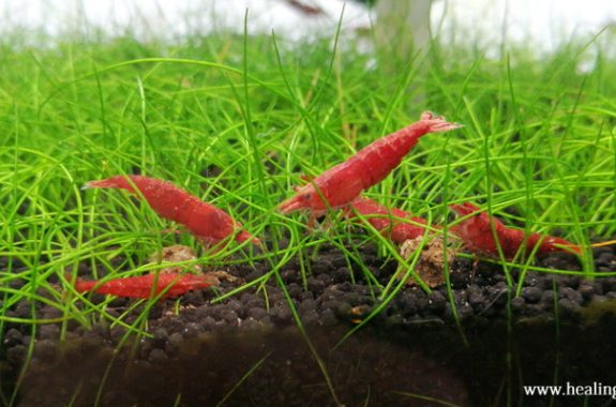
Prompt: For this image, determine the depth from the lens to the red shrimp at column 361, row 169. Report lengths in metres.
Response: 0.126 metres.

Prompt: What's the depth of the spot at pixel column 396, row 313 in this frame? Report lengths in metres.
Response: 0.124 metres.

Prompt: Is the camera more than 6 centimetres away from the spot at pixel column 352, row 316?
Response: Yes.

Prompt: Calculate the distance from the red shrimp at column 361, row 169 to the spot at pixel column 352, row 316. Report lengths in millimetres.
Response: 18 millimetres.

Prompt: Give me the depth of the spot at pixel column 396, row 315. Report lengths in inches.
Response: 4.9 inches.

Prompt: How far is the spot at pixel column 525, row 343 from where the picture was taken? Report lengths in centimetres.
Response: 12.6 centimetres.

